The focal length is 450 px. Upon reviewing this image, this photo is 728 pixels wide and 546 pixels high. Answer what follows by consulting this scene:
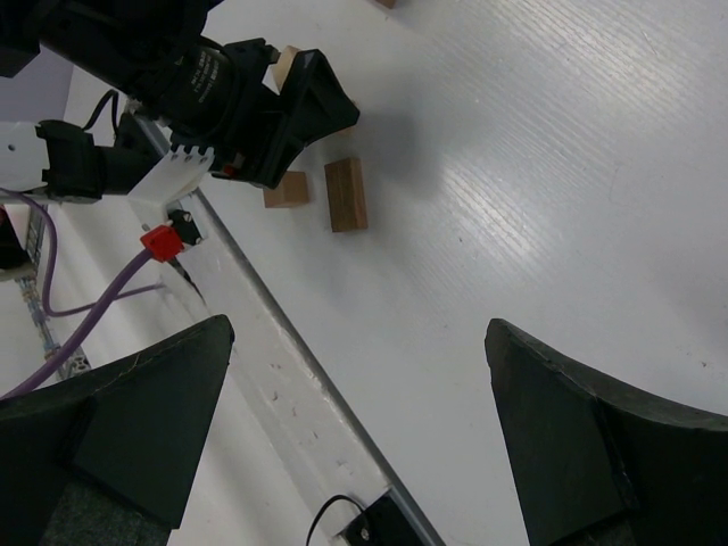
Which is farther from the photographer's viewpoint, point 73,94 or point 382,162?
point 73,94

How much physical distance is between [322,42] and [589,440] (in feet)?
1.313

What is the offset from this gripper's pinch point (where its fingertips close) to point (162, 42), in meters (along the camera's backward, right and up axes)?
(-0.077, -0.103, 0.135)

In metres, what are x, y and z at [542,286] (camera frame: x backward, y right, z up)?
(-0.294, 0.111, -0.010)

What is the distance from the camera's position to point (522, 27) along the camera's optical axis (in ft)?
0.929

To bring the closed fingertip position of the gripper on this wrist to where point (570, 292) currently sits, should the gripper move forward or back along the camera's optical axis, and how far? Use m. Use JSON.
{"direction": "forward", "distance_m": 0.133}

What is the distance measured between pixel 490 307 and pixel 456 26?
0.200 meters

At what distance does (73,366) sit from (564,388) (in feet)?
3.375

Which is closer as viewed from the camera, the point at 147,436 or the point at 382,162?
the point at 147,436

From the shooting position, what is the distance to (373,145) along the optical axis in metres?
0.369

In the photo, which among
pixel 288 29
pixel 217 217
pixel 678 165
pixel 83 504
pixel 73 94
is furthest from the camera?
pixel 73 94

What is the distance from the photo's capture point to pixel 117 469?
0.280ft

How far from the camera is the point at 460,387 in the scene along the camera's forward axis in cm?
34.1

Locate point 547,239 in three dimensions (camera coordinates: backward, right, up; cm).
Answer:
(-28.8, 11.3, 2.0)

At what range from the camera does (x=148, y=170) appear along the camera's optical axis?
0.578 m

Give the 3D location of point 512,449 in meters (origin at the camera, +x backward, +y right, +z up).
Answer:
(-0.121, 0.038, -0.049)

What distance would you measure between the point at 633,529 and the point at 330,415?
38.4 centimetres

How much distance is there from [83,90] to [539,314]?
2.589ft

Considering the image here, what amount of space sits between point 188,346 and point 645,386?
259 millimetres

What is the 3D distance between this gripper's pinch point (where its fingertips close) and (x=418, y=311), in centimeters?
21.3

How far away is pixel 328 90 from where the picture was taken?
1.062 feet

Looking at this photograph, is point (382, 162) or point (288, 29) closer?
point (382, 162)

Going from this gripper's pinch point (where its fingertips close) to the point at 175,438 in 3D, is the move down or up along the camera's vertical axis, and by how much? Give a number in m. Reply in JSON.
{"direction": "down", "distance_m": 0.023}

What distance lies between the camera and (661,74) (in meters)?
0.240

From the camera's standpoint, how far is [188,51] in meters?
0.247

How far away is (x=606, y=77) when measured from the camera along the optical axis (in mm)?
257

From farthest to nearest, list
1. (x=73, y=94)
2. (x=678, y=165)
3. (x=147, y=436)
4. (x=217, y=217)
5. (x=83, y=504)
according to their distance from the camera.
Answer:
(x=73, y=94), (x=217, y=217), (x=678, y=165), (x=147, y=436), (x=83, y=504)
